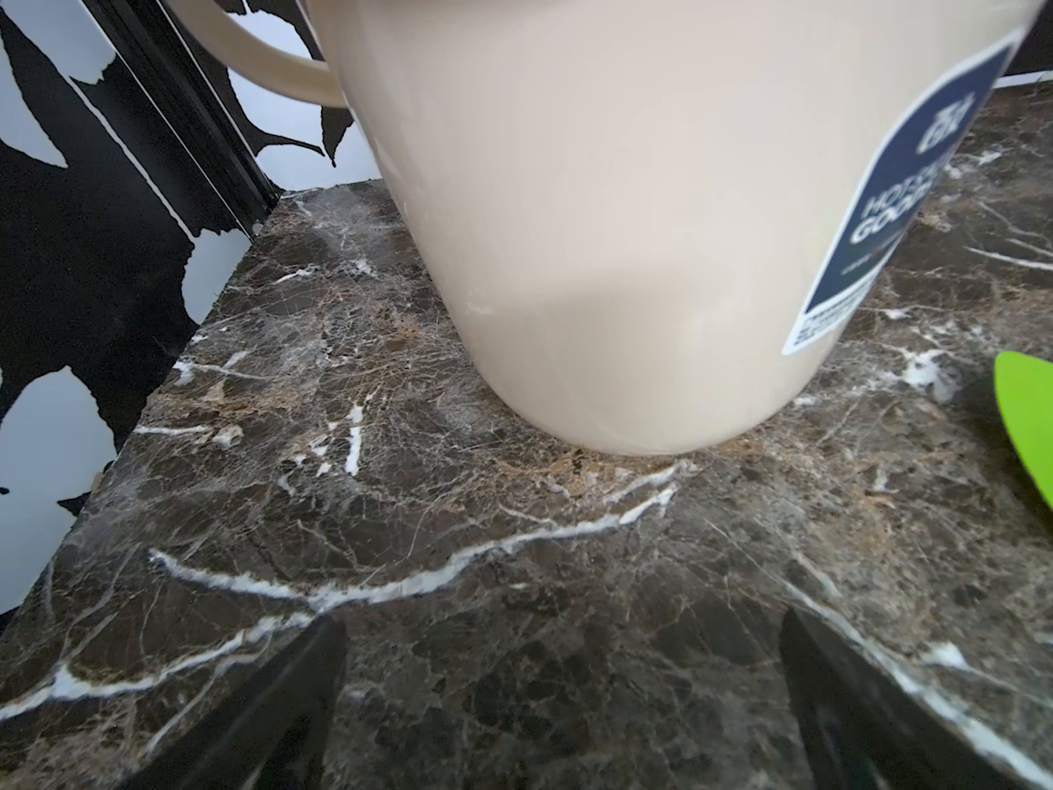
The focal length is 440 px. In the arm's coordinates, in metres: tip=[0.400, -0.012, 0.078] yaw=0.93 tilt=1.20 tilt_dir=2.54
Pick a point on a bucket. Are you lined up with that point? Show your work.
Bucket: pixel (620, 239)
Where the gripper would land if lowered straight down: (580, 690)
Error right in the image ~ 0.020 m
Error up in the image ~ 0.057 m
Image right, in the arm's axes = (cos(yaw), sin(yaw)) = (cos(0.93), sin(0.93)) = (0.598, 0.802)
Image up, in the arm's axes = (-sin(yaw), cos(yaw)) = (-0.802, 0.598)
Move = error right * image right + error up * image up = 0.020 * (0.598, 0.802) + 0.057 * (-0.802, 0.598) = (-0.034, 0.050) m
Goal = tip + move = (0.400, -0.012) + (-0.034, 0.050) = (0.366, 0.038) m
Length of the move = sqrt((-0.034)**2 + 0.050**2) = 0.060 m
Lined up (within 0.02 m)? 0.060 >= 0.02, so no
